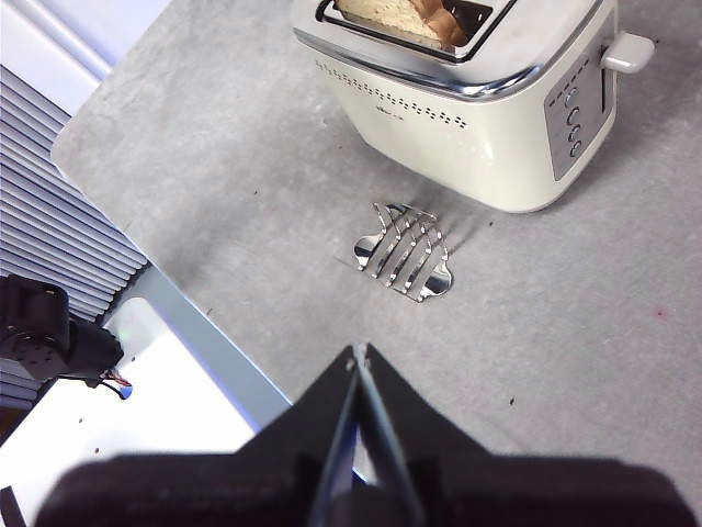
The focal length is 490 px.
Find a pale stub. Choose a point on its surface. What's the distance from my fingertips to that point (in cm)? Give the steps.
Where the fingertips would meet: at (363, 380), depth ≈ 12.3 cm
Pale stub: at (627, 52), depth ≈ 33.0 cm
Forward = object depth − fingertip depth = 33.0 − 12.3 = 20.7 cm
Right of the fingertips ≈ 17.7 cm
Down from the fingertips ≈ -16.9 cm
Total distance = √(forward² + right² + down²) = √(20.7² + 17.7² + (-16.9)²) = 32.1 cm
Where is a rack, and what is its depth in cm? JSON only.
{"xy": [405, 253], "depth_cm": 48.7}
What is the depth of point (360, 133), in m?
0.52
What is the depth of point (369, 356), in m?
0.12
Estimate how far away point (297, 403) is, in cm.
9.5
